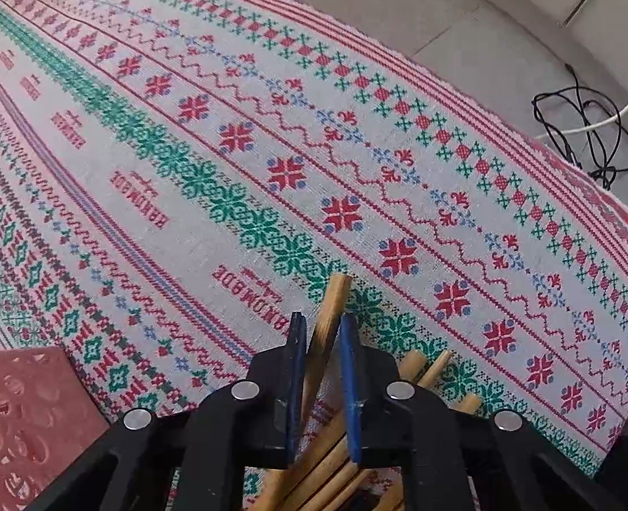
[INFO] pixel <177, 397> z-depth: 12 cm
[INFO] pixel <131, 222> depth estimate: 13 cm
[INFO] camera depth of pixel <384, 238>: 13 cm
